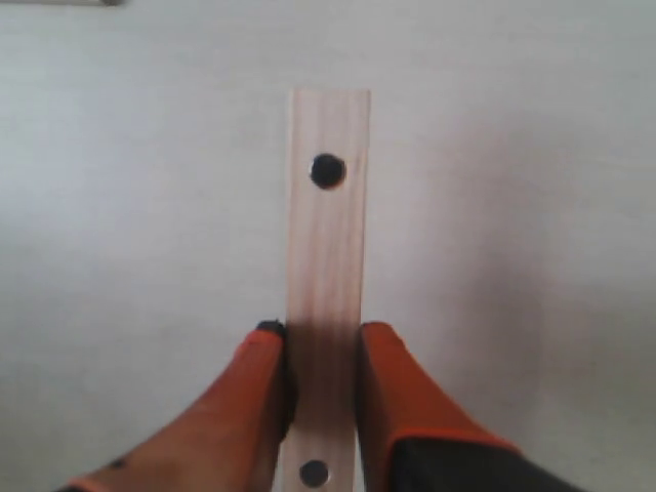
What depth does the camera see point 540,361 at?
Maybe 16.7 cm.
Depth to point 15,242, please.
That's 17.9 cm.
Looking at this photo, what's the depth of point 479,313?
Point 479,313 sits about 16.7 cm away.
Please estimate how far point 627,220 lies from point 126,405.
I get 18.0 cm.
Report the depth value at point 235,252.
Point 235,252 sits about 17.3 cm away.
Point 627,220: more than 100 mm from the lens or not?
yes
